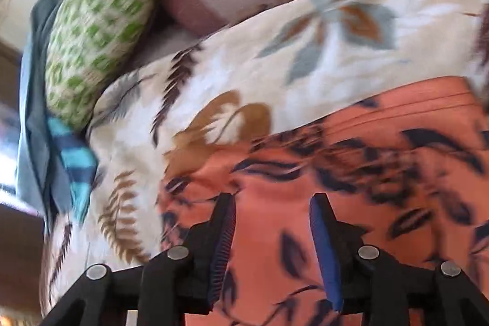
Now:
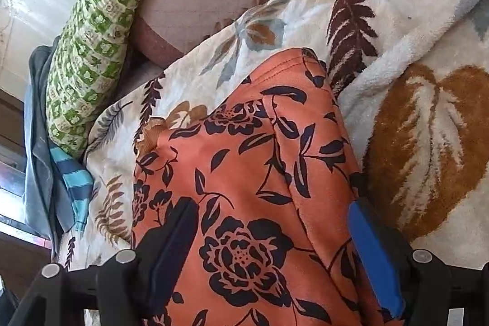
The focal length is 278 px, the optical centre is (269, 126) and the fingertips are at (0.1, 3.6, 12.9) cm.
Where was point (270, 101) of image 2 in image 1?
[429, 159]
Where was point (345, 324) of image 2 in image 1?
out of view
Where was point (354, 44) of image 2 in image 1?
out of view
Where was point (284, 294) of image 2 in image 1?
out of view
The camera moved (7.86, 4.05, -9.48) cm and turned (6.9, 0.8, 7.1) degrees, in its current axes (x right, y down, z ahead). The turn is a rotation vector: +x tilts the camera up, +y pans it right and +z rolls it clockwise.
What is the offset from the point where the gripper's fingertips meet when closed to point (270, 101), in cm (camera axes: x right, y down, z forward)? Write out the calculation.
Same point in image 1: (429, 159)
Lens distortion: too large to triangulate
Estimated depth ≈ 20.7 cm
Right of the camera = (x - centre x) × depth / focal length = (270 - 269) × 20.7 / 278 = 0.1 cm
Down from the camera = (y - centre y) × depth / focal length = (101 - 126) × 20.7 / 278 = -1.9 cm
From the fingertips = (right, down, depth) - fingertips = (0.1, -1.9, 20.7) - (0.1, 3.6, 12.9) = (0.0, -5.5, 7.8) cm
Would the fingertips close on that exact spot? no
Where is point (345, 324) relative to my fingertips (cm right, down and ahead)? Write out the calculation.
Same point in image 1: out of view, so can't triangulate
Estimated depth ≈ 11.2 cm
Right of the camera ≈ 3.9 cm
Down from the camera ≈ 10.2 cm
From the fingertips = (right, down, depth) - fingertips = (3.9, 10.2, 11.2) - (0.1, 3.6, 12.9) = (3.8, 6.6, -1.7) cm
Would the fingertips close on that exact spot? no
